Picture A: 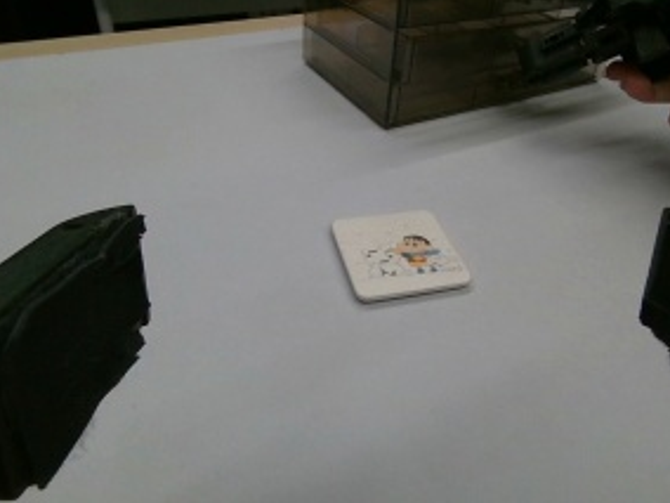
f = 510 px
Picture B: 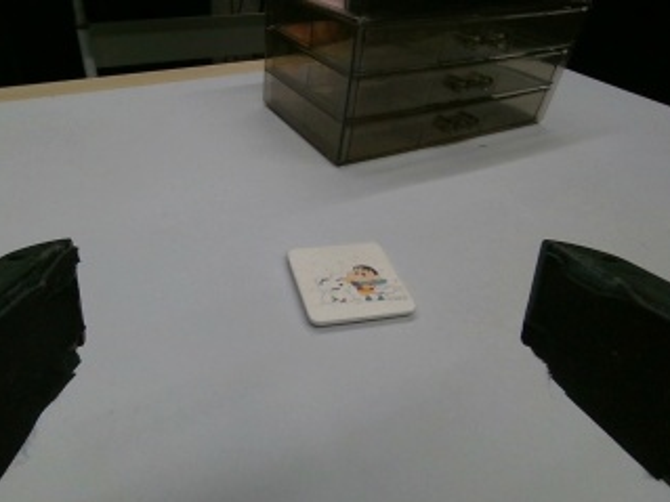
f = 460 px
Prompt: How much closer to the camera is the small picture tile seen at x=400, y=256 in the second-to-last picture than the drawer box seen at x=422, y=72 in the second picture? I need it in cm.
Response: 8.4 cm

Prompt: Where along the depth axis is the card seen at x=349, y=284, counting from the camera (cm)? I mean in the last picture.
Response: 24.4 cm

